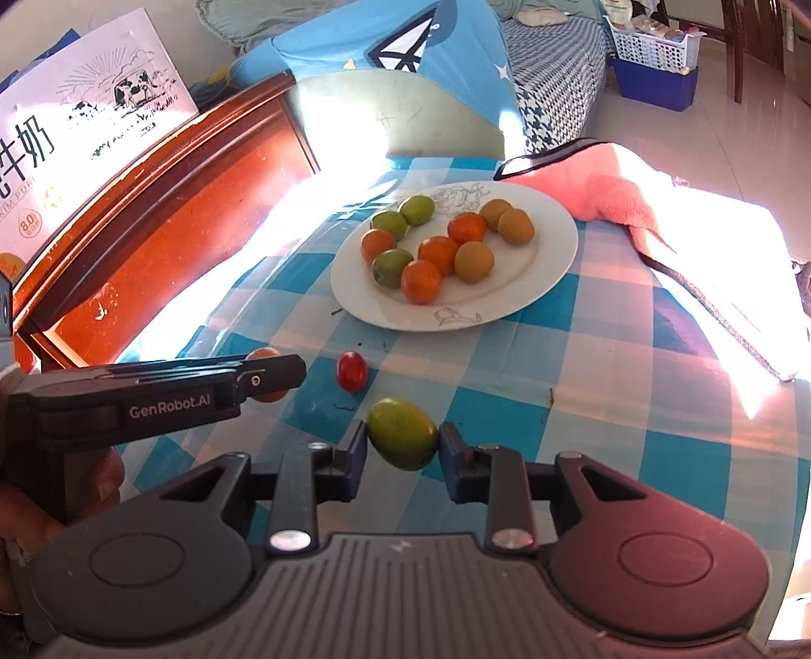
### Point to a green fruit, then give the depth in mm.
x=402, y=433, 120 mm

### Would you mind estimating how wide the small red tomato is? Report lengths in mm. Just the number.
22

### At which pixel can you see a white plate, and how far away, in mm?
x=552, y=253, 256 mm

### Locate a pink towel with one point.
x=608, y=192

